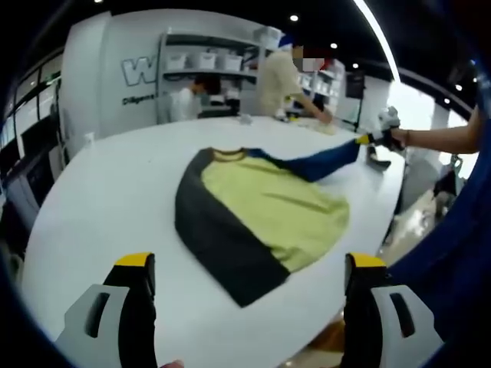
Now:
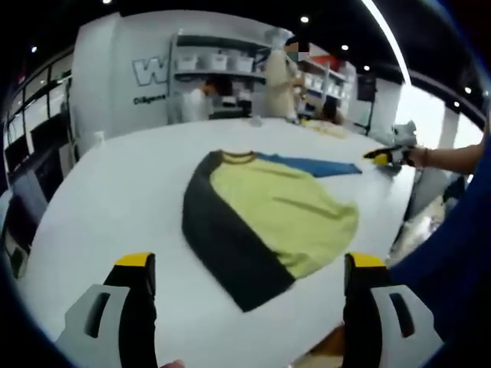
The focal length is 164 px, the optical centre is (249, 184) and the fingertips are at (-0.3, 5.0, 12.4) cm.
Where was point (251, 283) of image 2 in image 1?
[247, 279]
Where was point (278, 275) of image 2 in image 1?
[273, 269]
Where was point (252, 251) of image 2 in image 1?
[246, 246]
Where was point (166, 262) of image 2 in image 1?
[162, 260]
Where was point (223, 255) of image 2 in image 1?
[218, 251]
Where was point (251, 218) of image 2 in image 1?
[243, 214]
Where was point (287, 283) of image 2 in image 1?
[282, 277]
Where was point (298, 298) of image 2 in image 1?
[293, 292]
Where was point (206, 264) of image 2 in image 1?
[201, 260]
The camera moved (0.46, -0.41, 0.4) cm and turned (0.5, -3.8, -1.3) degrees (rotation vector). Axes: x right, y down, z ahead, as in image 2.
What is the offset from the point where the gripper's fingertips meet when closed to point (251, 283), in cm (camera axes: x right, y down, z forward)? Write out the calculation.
Match in image 1: (247, 279)
Lens distortion: too large to triangulate
Depth ≈ 19.8 cm
Right of the camera ≈ 0.3 cm
Down from the camera ≈ 13.8 cm
From the fingertips = (right, down, depth) - fingertips = (0.3, 13.8, 19.8) - (-0.3, 5.0, 12.4) = (0.6, 8.8, 7.4) cm
Is that point where the fingertips would close? no
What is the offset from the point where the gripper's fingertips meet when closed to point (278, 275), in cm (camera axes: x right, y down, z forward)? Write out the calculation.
Match in image 1: (273, 269)
Lens distortion: too large to triangulate
Depth ≈ 20.9 cm
Right of the camera ≈ 4.2 cm
Down from the camera ≈ 13.2 cm
From the fingertips = (right, down, depth) - fingertips = (4.2, 13.2, 20.9) - (-0.3, 5.0, 12.4) = (4.5, 8.2, 8.5) cm
Is that point where the fingertips would close? no
